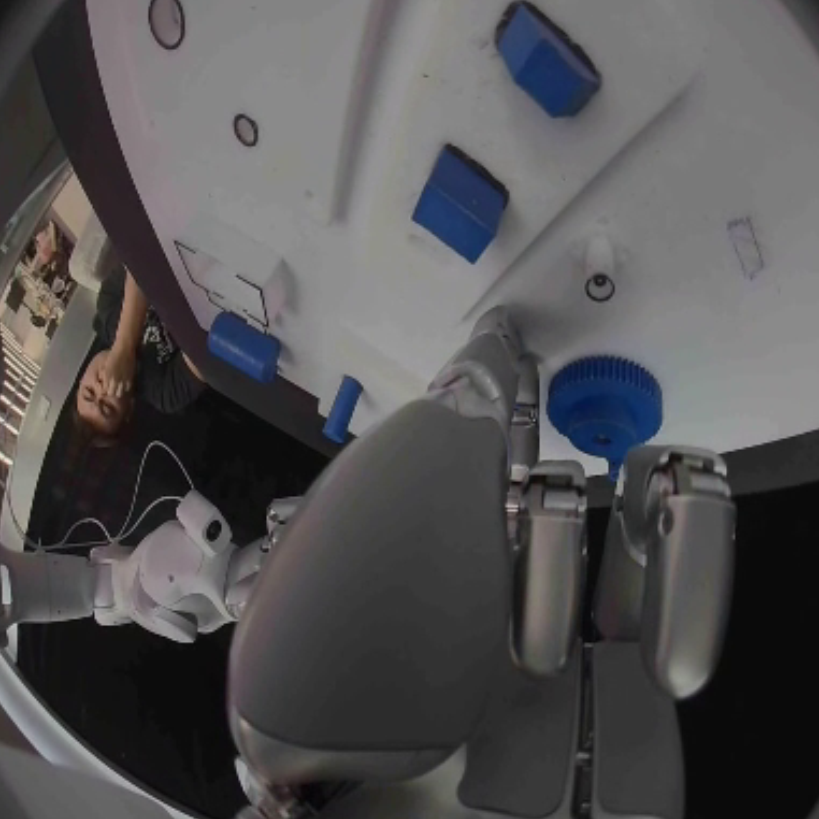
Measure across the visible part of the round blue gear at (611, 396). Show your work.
True size ≈ 4.5 cm
Endpoints: (572, 441), (639, 365)
Apparent size = √((639 - 572)² + (441 - 365)²) = 101 px
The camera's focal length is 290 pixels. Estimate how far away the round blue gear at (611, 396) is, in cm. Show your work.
Distance from the camera = focal length × true size / apparent size = 290 × 4.5 / 101 = 12.9 cm
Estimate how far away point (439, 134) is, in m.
0.06
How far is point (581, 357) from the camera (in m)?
0.12
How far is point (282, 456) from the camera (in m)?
1.06
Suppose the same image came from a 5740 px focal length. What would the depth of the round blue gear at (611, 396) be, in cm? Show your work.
Distance from the camera = focal length × true size / apparent size = 5740 × 4.5 / 101 = 255.7 cm
